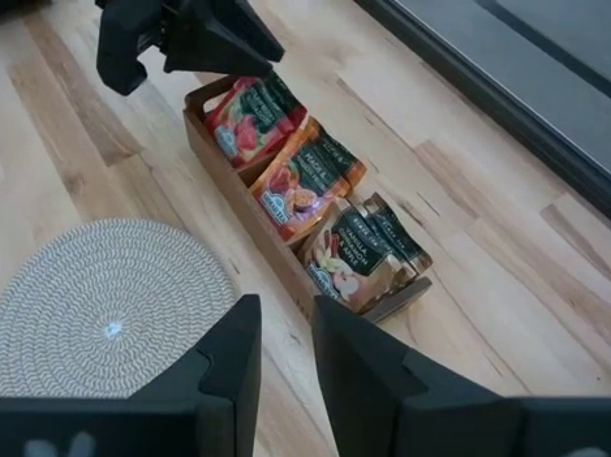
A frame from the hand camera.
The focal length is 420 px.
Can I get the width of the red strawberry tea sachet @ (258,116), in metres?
0.076 m
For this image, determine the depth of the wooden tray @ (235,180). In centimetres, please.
34.4 cm
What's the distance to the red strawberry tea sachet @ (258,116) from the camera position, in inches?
14.0 in
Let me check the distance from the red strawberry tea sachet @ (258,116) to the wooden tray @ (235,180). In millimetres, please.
59 mm
